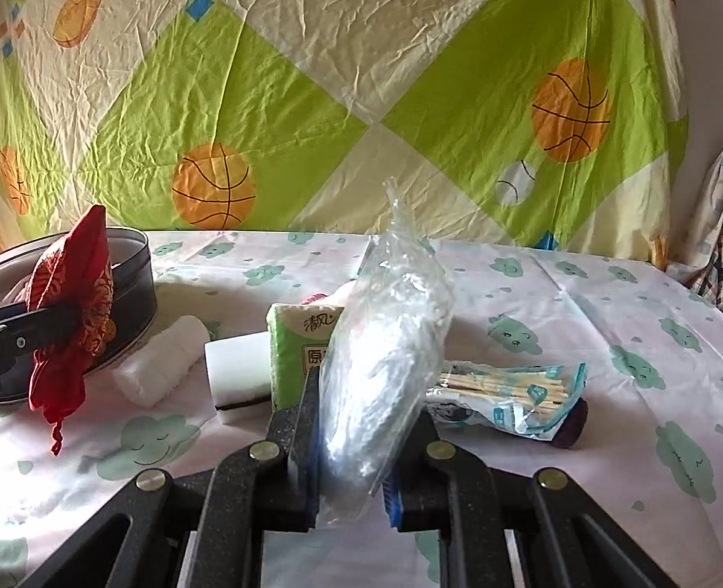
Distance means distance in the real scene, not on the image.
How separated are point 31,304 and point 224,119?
421 mm

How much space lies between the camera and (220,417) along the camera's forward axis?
198 mm

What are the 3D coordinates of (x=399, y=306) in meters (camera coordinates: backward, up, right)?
(-0.086, -0.003, 0.009)

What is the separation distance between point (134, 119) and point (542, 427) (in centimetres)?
65.0

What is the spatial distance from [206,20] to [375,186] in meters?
0.366

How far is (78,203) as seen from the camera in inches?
21.53

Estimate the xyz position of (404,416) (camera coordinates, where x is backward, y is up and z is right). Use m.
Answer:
(-0.073, -0.025, 0.009)

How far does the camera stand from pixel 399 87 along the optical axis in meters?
0.438

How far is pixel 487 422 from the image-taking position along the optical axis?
0.567 ft

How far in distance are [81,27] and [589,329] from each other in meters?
0.886

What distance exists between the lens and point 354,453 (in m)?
0.074

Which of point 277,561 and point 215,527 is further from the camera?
point 277,561

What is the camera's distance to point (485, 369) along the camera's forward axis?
7.09 inches

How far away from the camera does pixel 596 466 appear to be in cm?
16.0

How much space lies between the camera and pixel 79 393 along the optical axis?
0.151 m

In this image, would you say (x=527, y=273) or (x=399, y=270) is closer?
(x=399, y=270)

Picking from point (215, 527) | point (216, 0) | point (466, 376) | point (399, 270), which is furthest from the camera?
point (216, 0)

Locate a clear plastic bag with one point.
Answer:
[385,326]
